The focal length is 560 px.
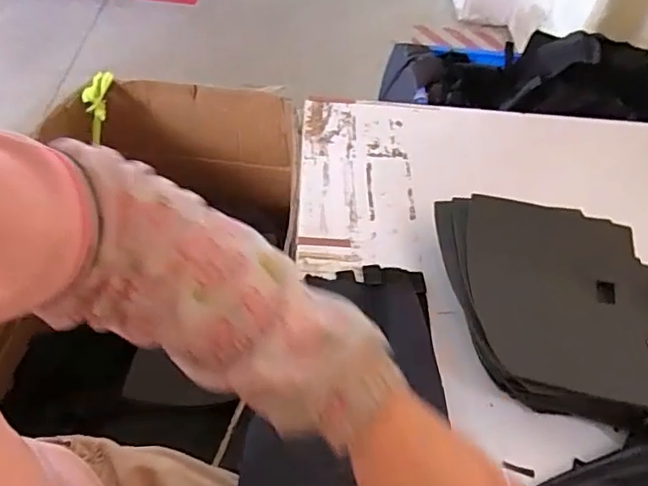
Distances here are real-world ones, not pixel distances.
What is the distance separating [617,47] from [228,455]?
1.008 metres

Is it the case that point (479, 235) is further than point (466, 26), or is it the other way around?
point (466, 26)

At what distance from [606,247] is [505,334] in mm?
145

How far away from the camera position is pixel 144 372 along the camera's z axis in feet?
3.067

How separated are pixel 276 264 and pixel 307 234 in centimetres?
30.8

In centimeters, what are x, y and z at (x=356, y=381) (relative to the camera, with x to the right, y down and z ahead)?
(1.9, 7.9, 32.7)

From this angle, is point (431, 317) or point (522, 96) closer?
point (431, 317)

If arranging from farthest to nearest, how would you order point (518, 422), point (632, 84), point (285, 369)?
point (632, 84), point (518, 422), point (285, 369)

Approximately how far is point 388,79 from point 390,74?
1.0 cm

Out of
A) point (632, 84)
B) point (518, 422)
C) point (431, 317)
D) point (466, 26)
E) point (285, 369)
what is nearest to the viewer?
point (285, 369)

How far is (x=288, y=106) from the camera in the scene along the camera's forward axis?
1.033m

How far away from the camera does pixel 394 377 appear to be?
34.9 cm

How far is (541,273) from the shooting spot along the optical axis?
615 mm

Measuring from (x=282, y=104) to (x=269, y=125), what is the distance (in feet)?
0.214

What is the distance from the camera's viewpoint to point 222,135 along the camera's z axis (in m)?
1.123

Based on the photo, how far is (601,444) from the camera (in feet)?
1.745

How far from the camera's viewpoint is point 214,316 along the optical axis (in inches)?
13.35

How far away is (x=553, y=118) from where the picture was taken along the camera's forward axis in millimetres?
812

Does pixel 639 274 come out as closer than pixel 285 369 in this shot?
No

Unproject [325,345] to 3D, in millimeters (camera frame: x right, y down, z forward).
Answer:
(1, 59, 332)

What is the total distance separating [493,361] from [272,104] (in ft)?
2.207

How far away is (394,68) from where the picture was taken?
1120mm

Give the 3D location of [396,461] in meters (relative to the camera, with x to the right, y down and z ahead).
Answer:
(0.042, 0.123, 0.326)
